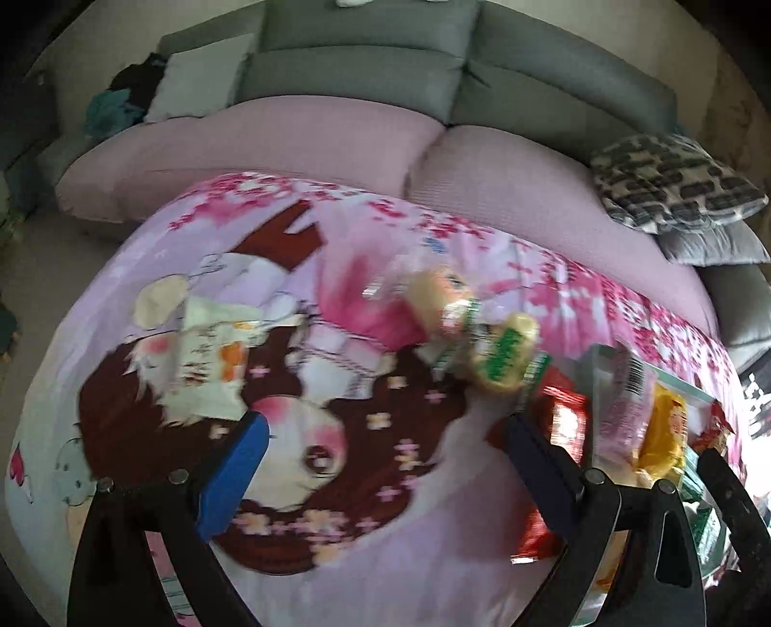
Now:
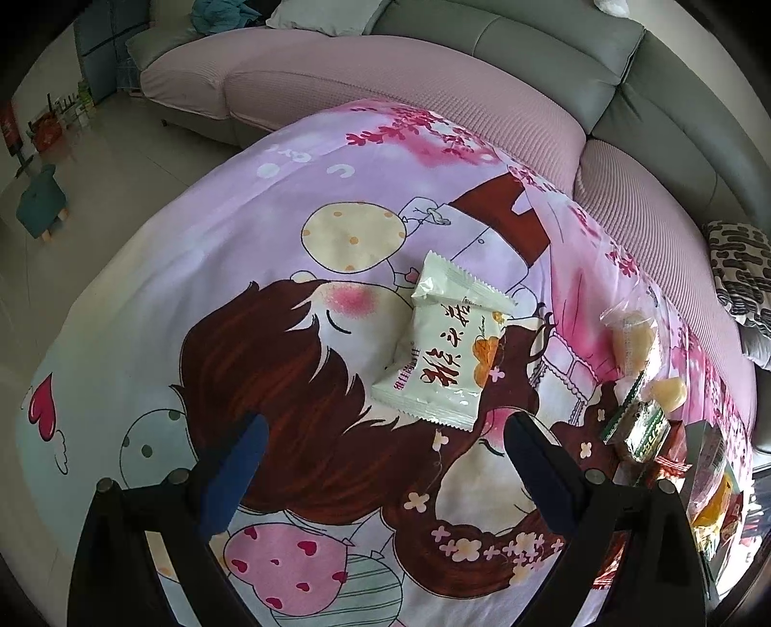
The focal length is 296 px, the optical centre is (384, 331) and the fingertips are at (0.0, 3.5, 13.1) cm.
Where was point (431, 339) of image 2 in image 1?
[186, 356]
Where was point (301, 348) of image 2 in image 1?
[130, 384]
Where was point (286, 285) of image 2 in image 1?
[122, 347]
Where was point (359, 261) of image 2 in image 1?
[159, 318]
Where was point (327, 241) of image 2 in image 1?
[143, 311]
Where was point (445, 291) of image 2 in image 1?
[203, 319]
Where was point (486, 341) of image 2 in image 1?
[230, 346]
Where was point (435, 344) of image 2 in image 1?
[189, 358]
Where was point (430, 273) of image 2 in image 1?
[193, 311]
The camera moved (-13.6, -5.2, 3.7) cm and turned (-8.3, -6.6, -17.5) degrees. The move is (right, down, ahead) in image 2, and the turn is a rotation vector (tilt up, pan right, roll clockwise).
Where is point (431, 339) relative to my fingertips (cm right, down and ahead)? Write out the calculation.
Match in image 1: (186, 356)
Lens distortion: too large to triangulate
Estimated depth ≈ 15.0 cm
Right of the camera = (x - centre x) * depth / focal length = (431 - 384) * 15.0 / 296 = 2.4 cm
Down from the camera = (y - centre y) * depth / focal length = (339 - 331) * 15.0 / 296 = 0.4 cm
From the fingertips = (right, down, depth) - fingertips = (2.4, 0.4, 15.0) - (0.0, 3.5, 13.1) = (2.4, -3.1, 1.9) cm
Between the fingers? no
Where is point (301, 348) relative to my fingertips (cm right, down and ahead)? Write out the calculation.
Match in image 1: (130, 384)
Lens distortion: too large to triangulate
Estimated depth ≈ 15.2 cm
Right of the camera = (x - centre x) * depth / focal length = (301 - 384) * 15.2 / 296 = -4.3 cm
Down from the camera = (y - centre y) * depth / focal length = (348 - 331) * 15.2 / 296 = 0.9 cm
From the fingertips = (right, down, depth) - fingertips = (-4.3, 0.9, 15.2) - (0.0, 3.5, 13.1) = (-4.3, -2.6, 2.1) cm
Between the fingers? no
